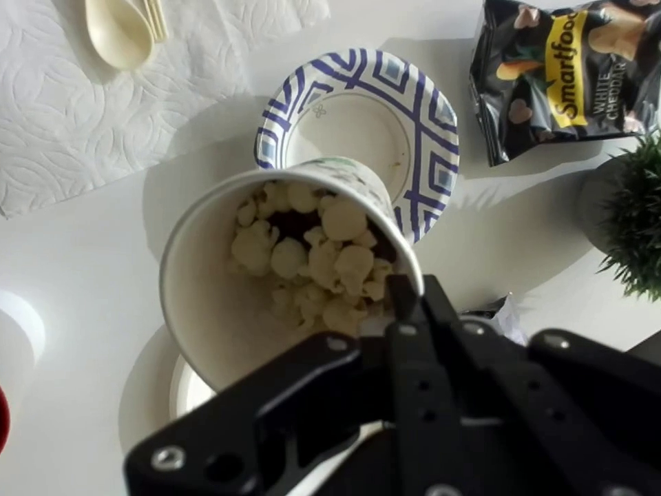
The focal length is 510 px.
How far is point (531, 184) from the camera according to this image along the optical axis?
433mm

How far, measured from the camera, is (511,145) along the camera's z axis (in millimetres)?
390

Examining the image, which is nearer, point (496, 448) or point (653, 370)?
point (496, 448)

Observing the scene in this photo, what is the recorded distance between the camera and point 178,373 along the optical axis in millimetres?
372

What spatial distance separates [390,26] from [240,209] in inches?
9.45

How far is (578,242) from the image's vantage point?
463mm

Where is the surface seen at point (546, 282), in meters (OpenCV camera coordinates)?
(0.197, 0.032, 0.466)

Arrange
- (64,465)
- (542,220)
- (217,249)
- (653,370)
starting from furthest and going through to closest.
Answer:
(542,220) → (64,465) → (217,249) → (653,370)

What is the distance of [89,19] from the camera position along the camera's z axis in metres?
0.310

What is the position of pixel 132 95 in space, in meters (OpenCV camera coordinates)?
(-0.131, -0.101, 0.332)

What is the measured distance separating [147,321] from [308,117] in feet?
0.626

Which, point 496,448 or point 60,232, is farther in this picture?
point 60,232

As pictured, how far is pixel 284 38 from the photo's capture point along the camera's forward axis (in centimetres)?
34.9

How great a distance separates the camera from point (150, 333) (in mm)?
374

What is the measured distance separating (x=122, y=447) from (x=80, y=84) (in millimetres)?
268

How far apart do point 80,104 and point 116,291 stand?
12.9cm

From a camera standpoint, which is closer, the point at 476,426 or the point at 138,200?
the point at 476,426

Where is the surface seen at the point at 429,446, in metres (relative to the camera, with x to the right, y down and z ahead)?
(0.016, 0.031, 0.080)

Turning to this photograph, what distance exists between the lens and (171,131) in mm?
344

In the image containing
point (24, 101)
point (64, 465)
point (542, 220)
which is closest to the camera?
point (24, 101)

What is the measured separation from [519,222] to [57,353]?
0.381 metres

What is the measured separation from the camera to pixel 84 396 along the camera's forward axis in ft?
1.220

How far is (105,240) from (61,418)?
141 millimetres
